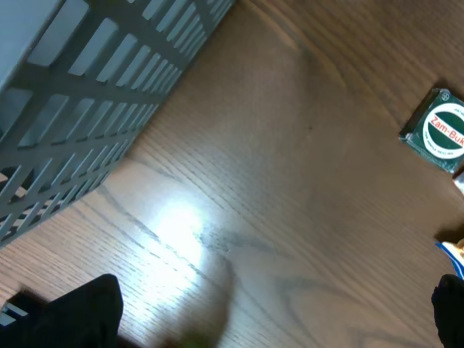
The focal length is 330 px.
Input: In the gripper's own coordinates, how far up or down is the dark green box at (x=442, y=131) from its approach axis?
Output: down 2.7 centimeters
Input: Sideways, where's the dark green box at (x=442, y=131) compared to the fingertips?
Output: right 17.0 centimeters
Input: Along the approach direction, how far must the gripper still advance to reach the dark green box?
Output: 24.6 centimeters
